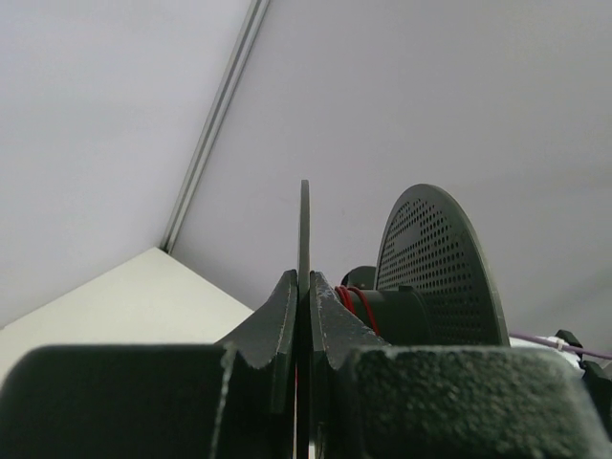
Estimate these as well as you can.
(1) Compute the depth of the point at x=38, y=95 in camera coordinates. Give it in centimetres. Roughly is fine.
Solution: 46 centimetres
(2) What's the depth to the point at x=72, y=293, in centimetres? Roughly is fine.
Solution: 75 centimetres
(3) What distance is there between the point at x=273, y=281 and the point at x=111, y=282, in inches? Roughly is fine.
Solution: 15 inches
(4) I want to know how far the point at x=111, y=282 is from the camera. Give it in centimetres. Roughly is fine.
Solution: 82 centimetres
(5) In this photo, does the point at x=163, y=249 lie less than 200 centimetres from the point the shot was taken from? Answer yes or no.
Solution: Yes
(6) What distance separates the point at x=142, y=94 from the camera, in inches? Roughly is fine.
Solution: 25 inches
